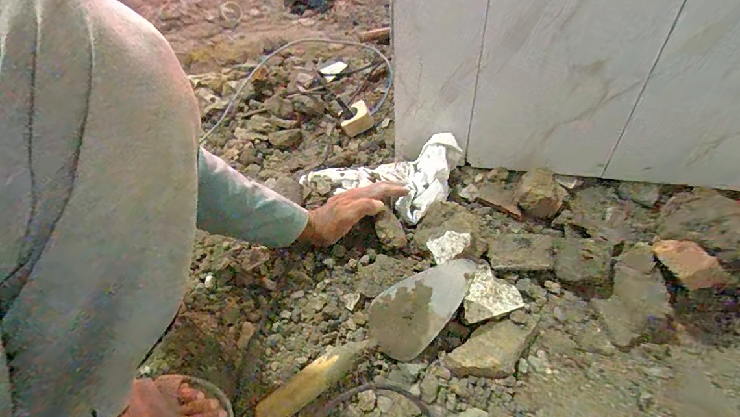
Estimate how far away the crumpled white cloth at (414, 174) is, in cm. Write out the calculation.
Edges: (300, 183), (455, 137)
Physical size ≈ 28.6 cm
Size in pixels = sqrt((455 - 300)^2 + (183 - 137)^2) = 162 px
Focal length ≈ 360 px
Depth = focal length * physical size / size in pixels = 360 * 28.6 / 162 = 63.6 cm
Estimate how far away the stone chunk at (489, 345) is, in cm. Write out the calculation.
Edges: (445, 365), (535, 326)
Physical size ≈ 12.5 cm
Size in pixels = sqrt((535 - 445)^2 + (365 - 326)^2) = 98 px
Depth = focal length * physical size / size in pixels = 360 * 12.5 / 98 = 45.9 cm
